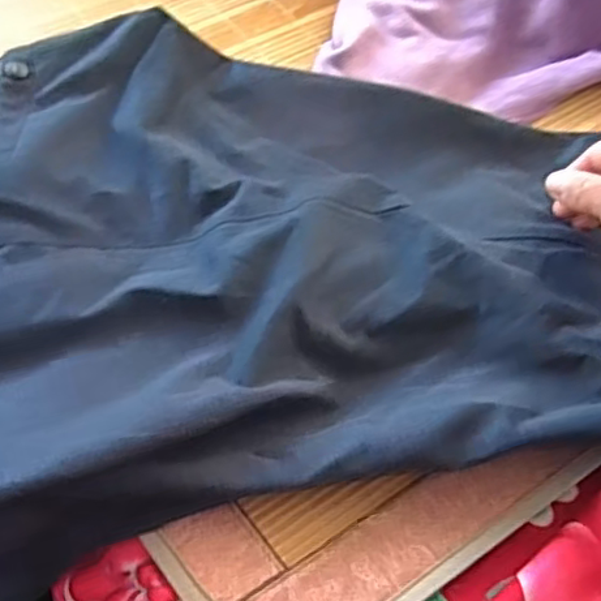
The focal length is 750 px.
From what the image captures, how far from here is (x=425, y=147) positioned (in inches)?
21.49

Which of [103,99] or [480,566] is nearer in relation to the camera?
[480,566]

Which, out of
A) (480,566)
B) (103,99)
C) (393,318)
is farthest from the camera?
(103,99)

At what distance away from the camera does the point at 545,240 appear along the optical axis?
0.492 m

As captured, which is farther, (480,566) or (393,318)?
(393,318)

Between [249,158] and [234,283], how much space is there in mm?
113

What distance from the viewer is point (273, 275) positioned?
0.443 meters

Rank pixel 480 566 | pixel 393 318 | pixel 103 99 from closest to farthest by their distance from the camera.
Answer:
1. pixel 480 566
2. pixel 393 318
3. pixel 103 99

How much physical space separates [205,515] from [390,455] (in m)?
0.105

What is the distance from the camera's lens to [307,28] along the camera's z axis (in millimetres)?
648

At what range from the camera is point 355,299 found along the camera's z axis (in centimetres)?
45.2

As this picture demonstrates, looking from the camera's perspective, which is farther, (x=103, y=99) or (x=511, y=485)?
(x=103, y=99)

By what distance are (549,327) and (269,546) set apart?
20.3 cm

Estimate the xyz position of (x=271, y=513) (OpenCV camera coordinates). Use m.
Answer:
(-0.016, 0.118, 0.403)

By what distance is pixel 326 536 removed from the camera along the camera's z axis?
15.70 inches

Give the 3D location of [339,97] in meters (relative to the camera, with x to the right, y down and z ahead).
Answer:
(0.026, -0.141, 0.560)

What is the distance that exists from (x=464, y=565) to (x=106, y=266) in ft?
0.878

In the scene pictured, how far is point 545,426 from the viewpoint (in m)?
0.408

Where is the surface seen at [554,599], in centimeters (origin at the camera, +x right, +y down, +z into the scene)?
(13.5, 16.1, 39.5)

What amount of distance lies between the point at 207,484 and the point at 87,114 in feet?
0.857

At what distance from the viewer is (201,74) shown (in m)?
0.547

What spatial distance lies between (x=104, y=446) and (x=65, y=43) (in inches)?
11.81

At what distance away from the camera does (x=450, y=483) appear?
427 millimetres
